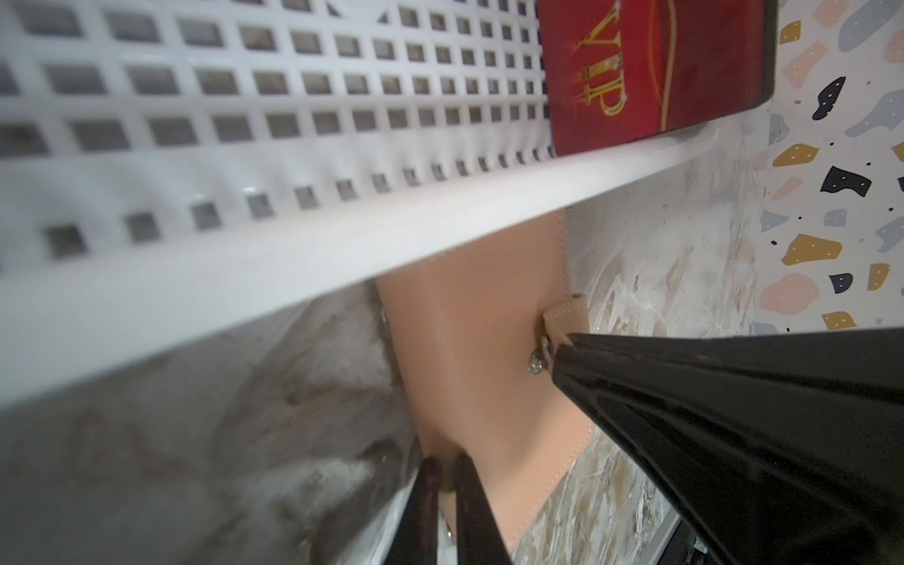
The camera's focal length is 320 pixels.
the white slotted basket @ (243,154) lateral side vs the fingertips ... left
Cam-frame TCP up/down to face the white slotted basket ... up
